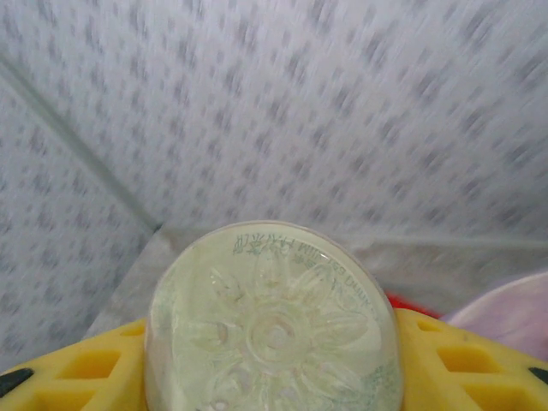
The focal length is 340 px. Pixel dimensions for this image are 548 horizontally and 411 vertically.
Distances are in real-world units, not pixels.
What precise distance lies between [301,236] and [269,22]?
458mm

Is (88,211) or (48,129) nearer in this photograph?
(48,129)

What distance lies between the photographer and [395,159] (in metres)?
0.558

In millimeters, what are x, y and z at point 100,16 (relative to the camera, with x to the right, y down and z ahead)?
(-287, -312, 545)

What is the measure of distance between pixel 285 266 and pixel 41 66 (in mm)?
821

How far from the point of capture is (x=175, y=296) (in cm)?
7.9

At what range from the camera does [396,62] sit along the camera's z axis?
443 mm

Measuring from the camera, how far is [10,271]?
2.307 feet

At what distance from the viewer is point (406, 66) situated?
0.442 metres

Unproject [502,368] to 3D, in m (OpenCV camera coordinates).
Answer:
(0.042, 0.030, 0.061)

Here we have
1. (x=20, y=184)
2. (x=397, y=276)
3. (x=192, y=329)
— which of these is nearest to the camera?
(x=192, y=329)

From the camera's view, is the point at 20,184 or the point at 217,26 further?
the point at 20,184

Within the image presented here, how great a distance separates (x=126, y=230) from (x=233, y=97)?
57.7cm

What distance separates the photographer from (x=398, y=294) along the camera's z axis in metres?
0.576

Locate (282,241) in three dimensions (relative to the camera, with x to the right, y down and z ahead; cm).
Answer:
(0.2, 0.9, 8.5)

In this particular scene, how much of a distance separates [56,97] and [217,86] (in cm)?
42.1

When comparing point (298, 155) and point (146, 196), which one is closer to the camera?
point (298, 155)

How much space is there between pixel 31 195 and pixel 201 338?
0.849 meters

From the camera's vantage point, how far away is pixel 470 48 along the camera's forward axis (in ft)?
1.318

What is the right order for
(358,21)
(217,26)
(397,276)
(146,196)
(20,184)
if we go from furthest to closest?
1. (146,196)
2. (20,184)
3. (397,276)
4. (217,26)
5. (358,21)

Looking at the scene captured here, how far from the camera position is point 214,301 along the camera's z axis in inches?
3.09

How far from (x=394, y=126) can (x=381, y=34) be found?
0.140 m

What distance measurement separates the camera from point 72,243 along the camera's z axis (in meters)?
0.816
